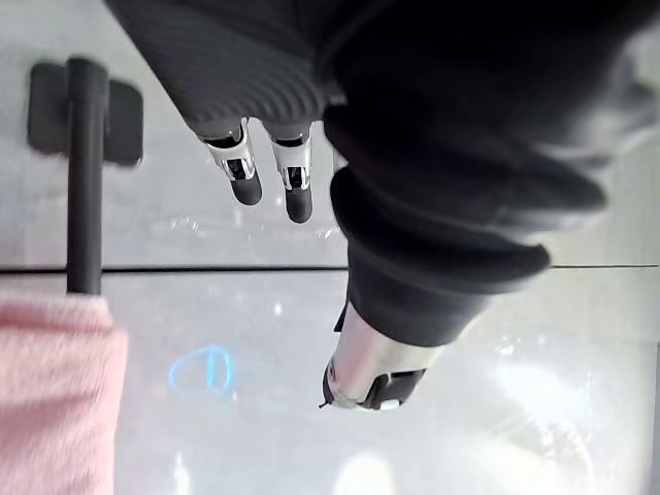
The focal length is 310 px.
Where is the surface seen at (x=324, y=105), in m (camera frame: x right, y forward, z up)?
(-0.004, 0.076, 0.037)

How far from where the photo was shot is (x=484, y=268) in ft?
0.202

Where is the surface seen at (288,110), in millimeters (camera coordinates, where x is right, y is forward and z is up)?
(-14, 84, 39)

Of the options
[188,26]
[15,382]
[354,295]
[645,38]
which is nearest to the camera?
[645,38]

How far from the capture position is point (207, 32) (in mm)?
62

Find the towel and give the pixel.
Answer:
(57,393)

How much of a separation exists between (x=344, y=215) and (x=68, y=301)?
0.136 meters

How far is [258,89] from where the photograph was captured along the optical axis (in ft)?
0.257

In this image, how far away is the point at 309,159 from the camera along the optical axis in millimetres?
146

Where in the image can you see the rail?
(85, 185)

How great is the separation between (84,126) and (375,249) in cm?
18.3

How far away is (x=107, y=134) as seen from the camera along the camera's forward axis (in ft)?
0.607

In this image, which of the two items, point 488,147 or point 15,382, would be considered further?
point 15,382

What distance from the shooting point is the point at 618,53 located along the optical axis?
0.128ft

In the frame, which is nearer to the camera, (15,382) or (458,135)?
(458,135)

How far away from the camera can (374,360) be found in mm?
92

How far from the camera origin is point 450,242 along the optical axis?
0.201ft

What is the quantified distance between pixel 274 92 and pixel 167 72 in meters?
0.025

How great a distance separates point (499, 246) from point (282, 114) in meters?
0.065
